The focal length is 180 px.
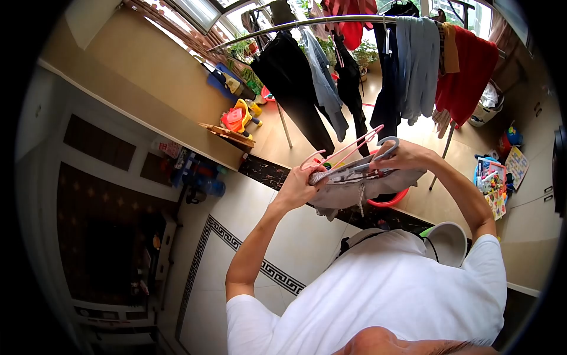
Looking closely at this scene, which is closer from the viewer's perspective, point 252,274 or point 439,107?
point 252,274

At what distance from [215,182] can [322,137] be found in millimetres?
1484

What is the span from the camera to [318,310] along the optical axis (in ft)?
0.769

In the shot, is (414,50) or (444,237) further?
(444,237)

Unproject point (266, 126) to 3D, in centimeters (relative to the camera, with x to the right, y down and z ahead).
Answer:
(-29.3, -54.4, 213.0)

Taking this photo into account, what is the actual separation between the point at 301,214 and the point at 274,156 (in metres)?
0.719

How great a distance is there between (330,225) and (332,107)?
3.439 ft

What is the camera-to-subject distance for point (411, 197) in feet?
4.009

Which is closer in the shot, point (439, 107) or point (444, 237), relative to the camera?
point (439, 107)

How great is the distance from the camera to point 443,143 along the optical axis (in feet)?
4.087

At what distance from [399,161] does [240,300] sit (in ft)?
1.324

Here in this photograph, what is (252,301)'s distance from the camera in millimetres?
284

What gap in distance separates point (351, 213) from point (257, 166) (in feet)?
3.731

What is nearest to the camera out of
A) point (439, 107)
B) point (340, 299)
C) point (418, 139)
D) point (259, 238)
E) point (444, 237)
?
point (340, 299)

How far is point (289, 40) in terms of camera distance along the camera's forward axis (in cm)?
72.5

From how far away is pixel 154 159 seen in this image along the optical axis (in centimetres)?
202.0

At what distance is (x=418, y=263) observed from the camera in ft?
0.780

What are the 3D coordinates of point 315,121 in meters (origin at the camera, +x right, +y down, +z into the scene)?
(0.162, -0.338, 1.165)

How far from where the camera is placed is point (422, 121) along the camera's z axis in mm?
1464

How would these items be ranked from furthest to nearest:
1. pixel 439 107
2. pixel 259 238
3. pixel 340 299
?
pixel 439 107 > pixel 259 238 > pixel 340 299

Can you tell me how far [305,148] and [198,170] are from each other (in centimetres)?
139.1

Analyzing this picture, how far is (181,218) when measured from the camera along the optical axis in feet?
7.932

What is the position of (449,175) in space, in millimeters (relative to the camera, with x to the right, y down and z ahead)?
(296, 7, 241)
